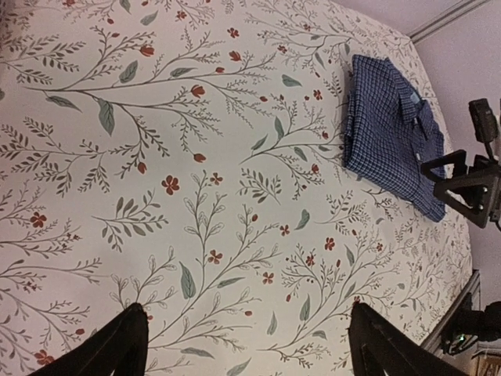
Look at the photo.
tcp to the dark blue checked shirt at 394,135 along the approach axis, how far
320 millimetres
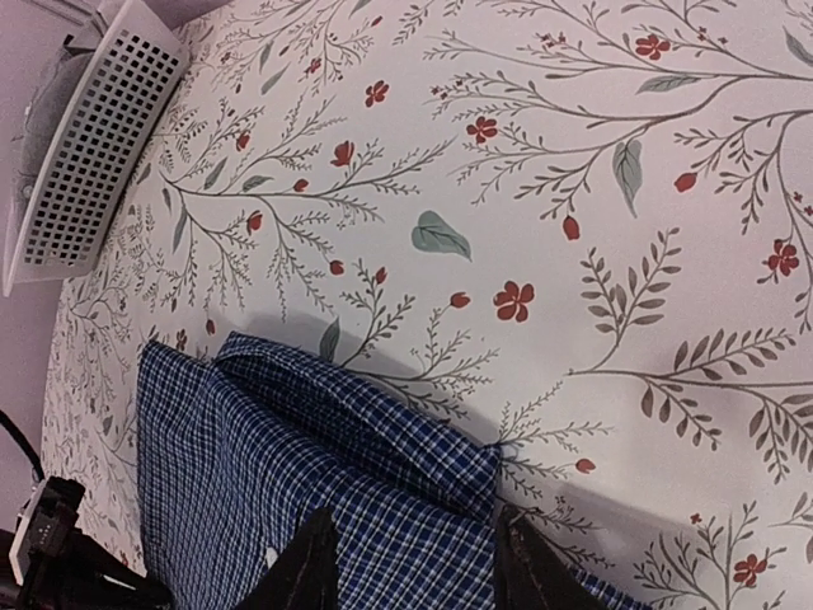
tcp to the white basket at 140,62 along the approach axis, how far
319 millimetres
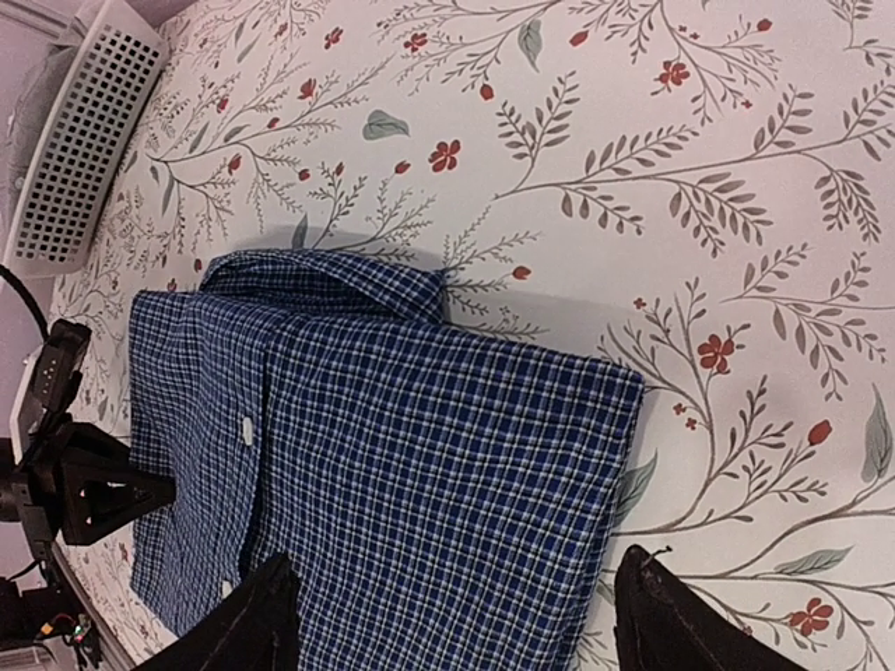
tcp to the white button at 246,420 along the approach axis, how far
102 millimetres
